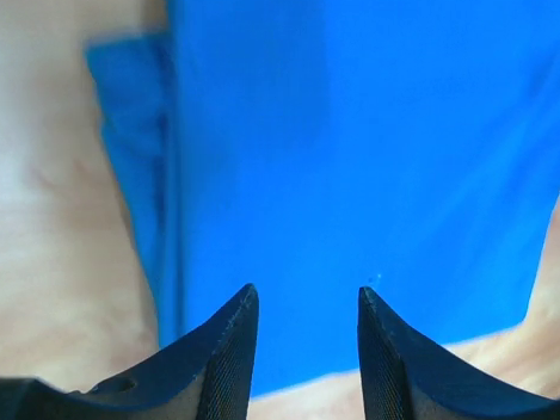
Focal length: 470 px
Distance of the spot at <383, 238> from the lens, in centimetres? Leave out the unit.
23.5
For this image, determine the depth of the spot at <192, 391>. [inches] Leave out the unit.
2.7
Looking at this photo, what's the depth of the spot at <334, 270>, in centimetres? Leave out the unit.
23.1
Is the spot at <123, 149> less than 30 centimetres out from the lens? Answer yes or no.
yes
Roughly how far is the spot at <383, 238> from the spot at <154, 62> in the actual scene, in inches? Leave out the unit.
5.3
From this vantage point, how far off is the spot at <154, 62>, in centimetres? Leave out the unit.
17.6
